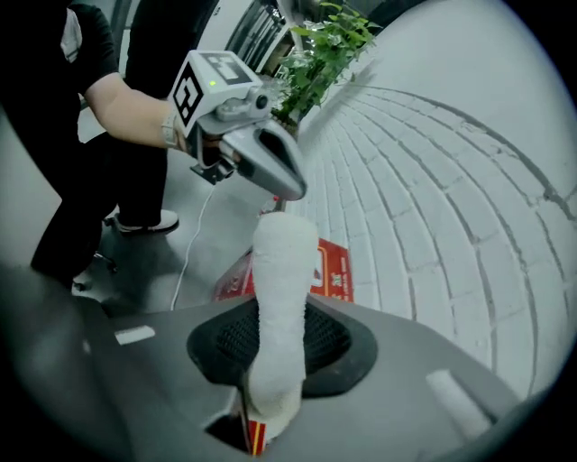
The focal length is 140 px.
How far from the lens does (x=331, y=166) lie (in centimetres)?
61.1

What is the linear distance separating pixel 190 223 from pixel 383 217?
0.869 m

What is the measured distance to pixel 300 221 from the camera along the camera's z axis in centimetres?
9.7

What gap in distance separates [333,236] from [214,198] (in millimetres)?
777

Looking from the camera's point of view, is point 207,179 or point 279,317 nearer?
point 279,317

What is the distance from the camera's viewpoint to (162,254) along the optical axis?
529mm

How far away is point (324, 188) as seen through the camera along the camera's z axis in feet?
1.943

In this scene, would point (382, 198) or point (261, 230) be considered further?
point (382, 198)

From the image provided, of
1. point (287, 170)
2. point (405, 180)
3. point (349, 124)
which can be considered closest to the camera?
point (287, 170)

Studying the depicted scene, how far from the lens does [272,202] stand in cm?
82.9

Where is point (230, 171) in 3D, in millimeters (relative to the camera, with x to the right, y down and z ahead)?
(-78, -74, 169)

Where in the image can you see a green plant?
[325,50]

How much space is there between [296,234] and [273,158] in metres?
0.090

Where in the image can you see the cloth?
(281,299)

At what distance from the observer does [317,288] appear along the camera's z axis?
7.51 inches

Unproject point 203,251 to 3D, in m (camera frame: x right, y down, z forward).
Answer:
(-0.443, 0.129, 0.643)

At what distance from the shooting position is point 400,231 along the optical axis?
0.238 meters

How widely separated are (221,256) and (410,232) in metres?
0.772

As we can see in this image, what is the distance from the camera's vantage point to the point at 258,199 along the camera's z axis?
1008 millimetres
